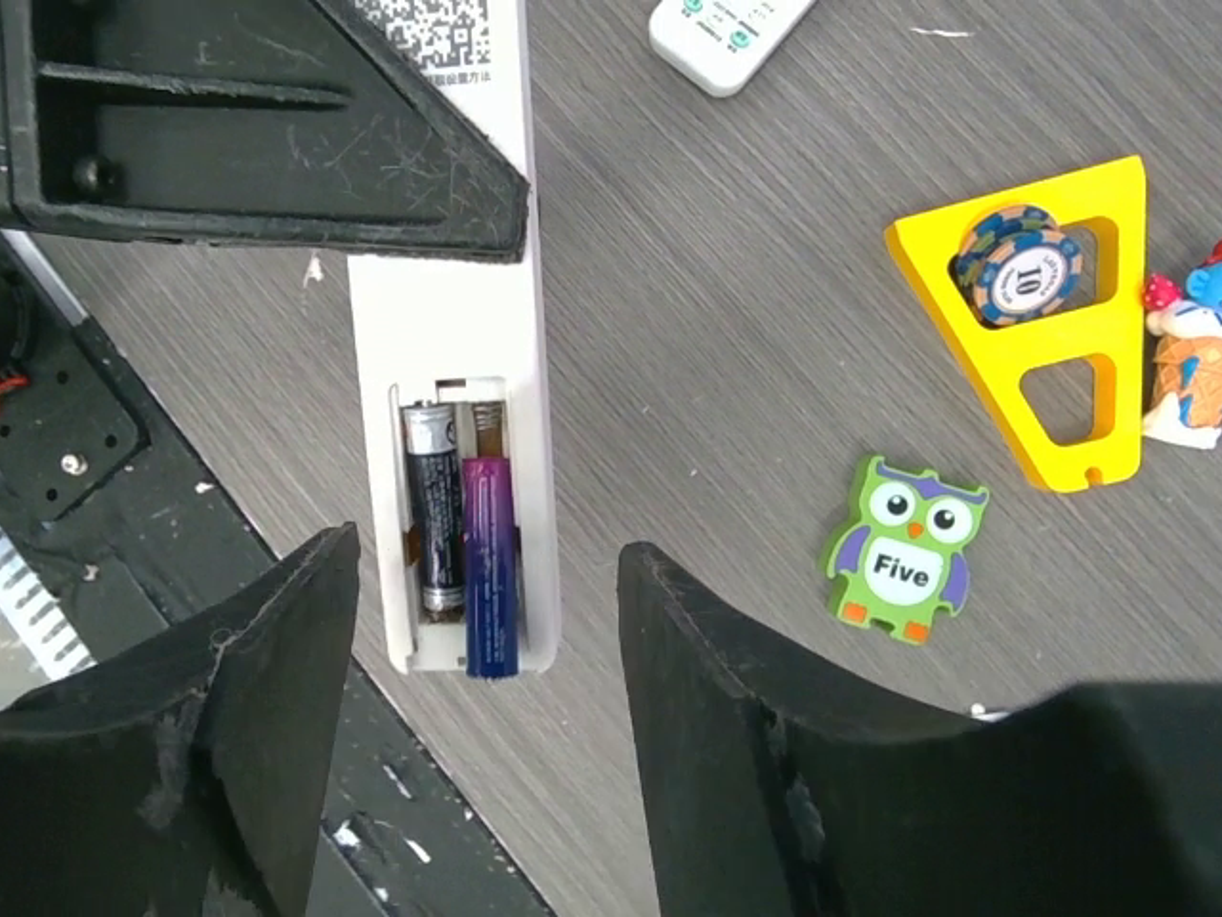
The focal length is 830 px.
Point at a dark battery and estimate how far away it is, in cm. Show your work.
Location: (426, 419)
Edges: (428, 406), (446, 621)
Size in pixels = sqrt((446 - 428)**2 + (621 - 406)**2) = 216 px
Physical size ~ 4.4 cm
Depth = focal length * physical size / size in pixels = 830 * 4.4 / 216 = 16.9 cm
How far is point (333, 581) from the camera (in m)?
0.13
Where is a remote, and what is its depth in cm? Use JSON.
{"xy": [736, 39], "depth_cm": 33.9}
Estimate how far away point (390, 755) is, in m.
0.38
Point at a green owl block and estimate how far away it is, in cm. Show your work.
Location: (898, 568)
Edges: (880, 626), (930, 471)
Size in pixels = sqrt((930 - 880)**2 + (626 - 471)**2) = 163 px
Physical size ~ 6.5 cm
Depth = focal length * physical size / size in pixels = 830 * 6.5 / 163 = 33.1 cm
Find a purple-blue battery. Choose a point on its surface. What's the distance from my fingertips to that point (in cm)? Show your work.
Where the fingertips would meet: at (483, 555), depth ~ 14.9 cm
Purple-blue battery: at (487, 478), depth ~ 15.9 cm
Forward = object depth - fingertip depth = 15.9 - 14.9 = 1.0 cm
Right of the fingertips ~ 0.1 cm
Down from the fingertips ~ -1.4 cm
Distance = sqrt(forward**2 + right**2 + down**2) = sqrt(1.0**2 + 0.1**2 + (-1.4)**2) = 1.7 cm
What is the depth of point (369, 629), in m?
0.38
